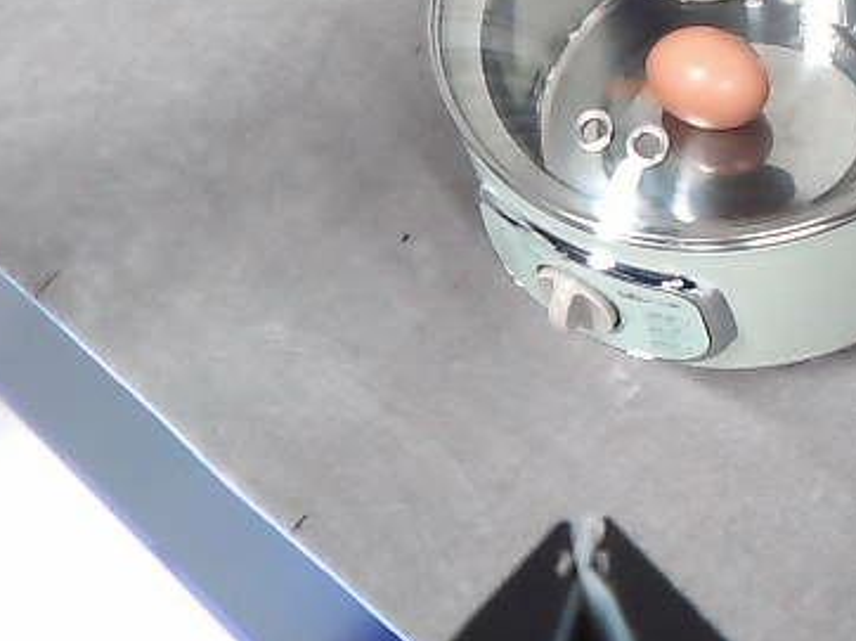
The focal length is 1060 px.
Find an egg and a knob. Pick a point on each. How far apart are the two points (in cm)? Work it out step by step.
Egg: pixel (705, 74), depth ≈ 46.5 cm
Knob: pixel (575, 308), depth ≈ 43.7 cm
Difference in the image plane ≈ 11.8 cm
Depth difference = 46.5 − 43.7 = 2.8 cm
Total distance = √(difference in the image plane² + depth difference²) = √(11.8² + 2.8²) = 12.1 cm
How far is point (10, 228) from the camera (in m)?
0.628
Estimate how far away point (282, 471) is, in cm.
53.2
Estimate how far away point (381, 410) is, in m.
0.537
